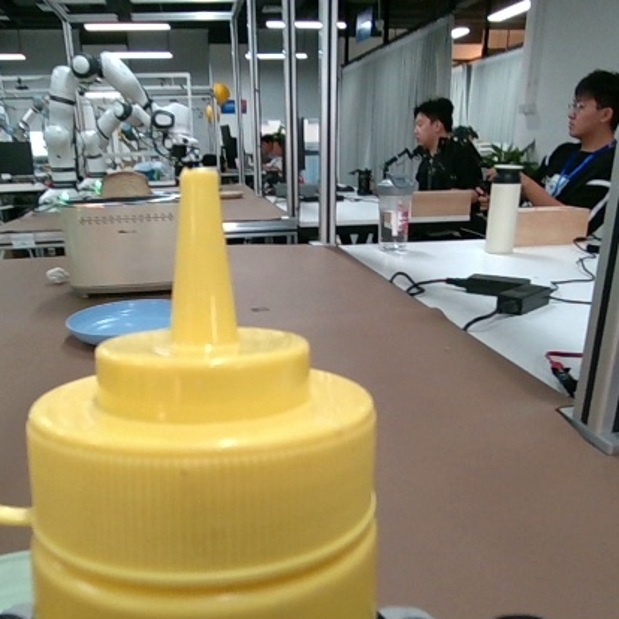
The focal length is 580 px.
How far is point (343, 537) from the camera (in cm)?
8.4
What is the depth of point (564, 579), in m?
0.36
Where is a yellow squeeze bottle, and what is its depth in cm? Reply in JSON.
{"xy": [202, 470], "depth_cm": 7.3}
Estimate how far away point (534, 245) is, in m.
1.53
